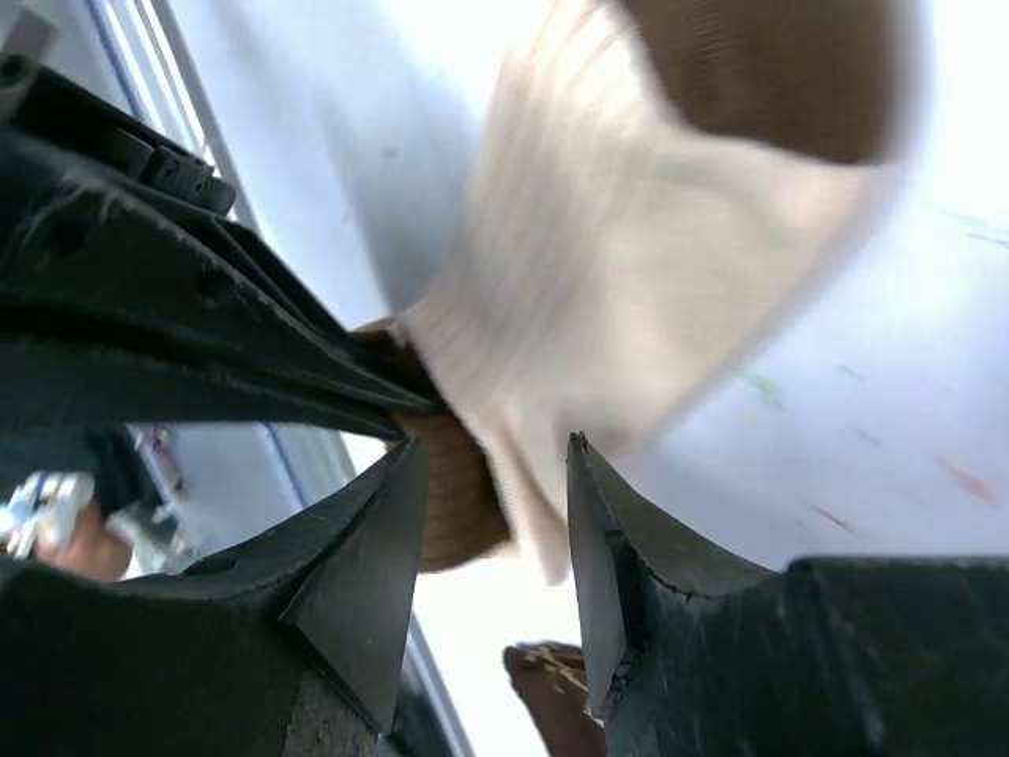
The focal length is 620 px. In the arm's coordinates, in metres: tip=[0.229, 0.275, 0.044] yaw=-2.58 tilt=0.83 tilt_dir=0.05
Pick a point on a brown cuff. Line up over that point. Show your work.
Brown cuff: at (467, 527)
Going straight down, the gripper lands at: (573, 406)
Error right in the picture ≈ -0.021 m
Error up in the picture ≈ -0.042 m
Picture right, in the arm's axes = (cos(yaw), sin(yaw)) = (cos(-2.58), sin(-2.58)) = (-0.846, -0.533)
Picture up, in the arm's axes = (-sin(yaw), cos(yaw)) = (0.533, -0.846)
Move = error right * picture right + error up * picture up = -0.021 * (-0.846, -0.533) + (-0.042) * (0.533, -0.846) = (-0.005, 0.047) m
New position = tip + move = (0.229, 0.275) + (-0.005, 0.047) = (0.224, 0.322) m
Length of the move = sqrt((-0.005)^2 + 0.047^2) = 0.047 m
Lined up to begin with (within 0.02 m)? 0.047 >= 0.02, so no
